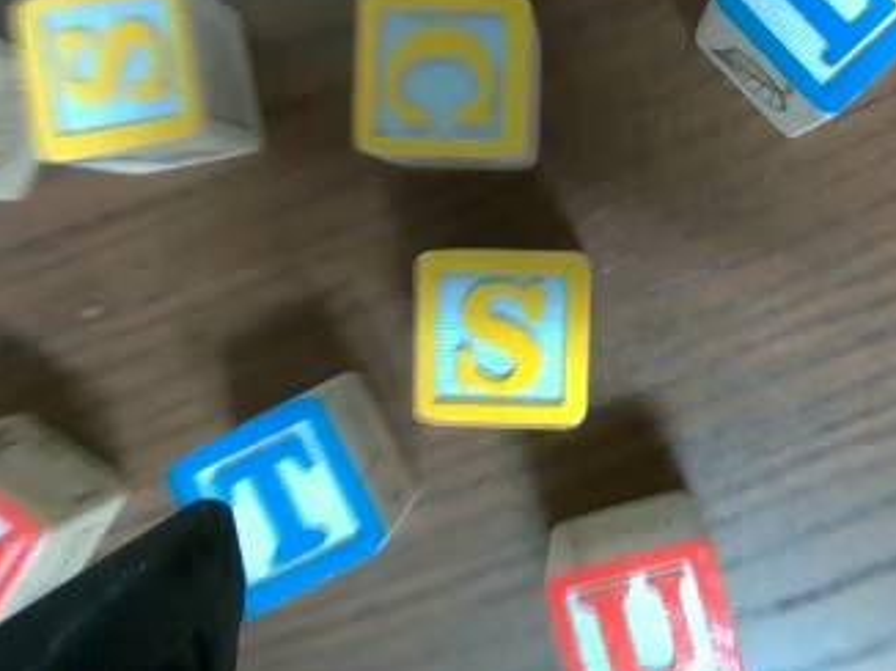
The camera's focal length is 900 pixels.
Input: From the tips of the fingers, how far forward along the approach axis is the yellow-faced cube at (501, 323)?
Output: approximately 6.2 cm
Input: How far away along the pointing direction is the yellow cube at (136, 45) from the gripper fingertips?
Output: approximately 8.5 cm
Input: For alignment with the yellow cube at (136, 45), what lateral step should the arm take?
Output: left by 7.6 cm
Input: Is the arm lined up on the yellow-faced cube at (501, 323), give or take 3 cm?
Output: yes
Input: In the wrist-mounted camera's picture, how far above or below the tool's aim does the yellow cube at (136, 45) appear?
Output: up by 3.4 cm
